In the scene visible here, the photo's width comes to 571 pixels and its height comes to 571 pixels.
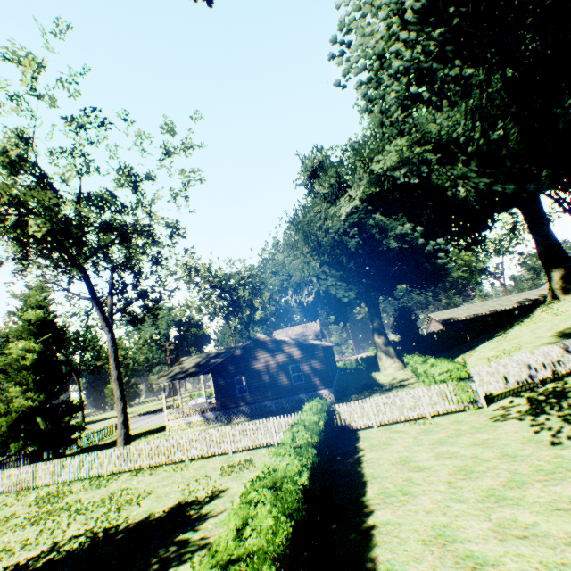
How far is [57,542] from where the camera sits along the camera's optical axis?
9383mm

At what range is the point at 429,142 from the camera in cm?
2638

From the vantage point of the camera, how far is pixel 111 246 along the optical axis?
65.0 feet

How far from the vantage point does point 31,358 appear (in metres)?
24.2

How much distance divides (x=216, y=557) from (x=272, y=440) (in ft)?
38.0

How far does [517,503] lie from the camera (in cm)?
625

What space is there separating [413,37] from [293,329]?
6219 cm

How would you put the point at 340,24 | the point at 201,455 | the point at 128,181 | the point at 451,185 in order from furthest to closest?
1. the point at 451,185
2. the point at 128,181
3. the point at 201,455
4. the point at 340,24

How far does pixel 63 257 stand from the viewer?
870 inches

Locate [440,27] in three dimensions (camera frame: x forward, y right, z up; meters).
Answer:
(8.23, 4.46, 7.44)

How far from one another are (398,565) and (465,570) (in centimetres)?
111

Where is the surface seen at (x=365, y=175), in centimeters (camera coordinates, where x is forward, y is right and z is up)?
(2323, 650, 897)

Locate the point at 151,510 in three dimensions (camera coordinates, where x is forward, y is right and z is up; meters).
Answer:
(10.17, -4.78, -8.03)

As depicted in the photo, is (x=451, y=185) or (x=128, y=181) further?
(x=451, y=185)

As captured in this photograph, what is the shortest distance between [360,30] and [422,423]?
16.1m

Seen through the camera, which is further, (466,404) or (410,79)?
(466,404)

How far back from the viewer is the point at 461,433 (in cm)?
1085

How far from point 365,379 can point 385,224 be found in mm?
16732

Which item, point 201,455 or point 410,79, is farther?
point 201,455

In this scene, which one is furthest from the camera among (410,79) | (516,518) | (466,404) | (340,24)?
(466,404)

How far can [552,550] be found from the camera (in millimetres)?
4891

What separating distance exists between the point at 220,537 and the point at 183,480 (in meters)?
10.2

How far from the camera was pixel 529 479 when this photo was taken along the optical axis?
23.0ft
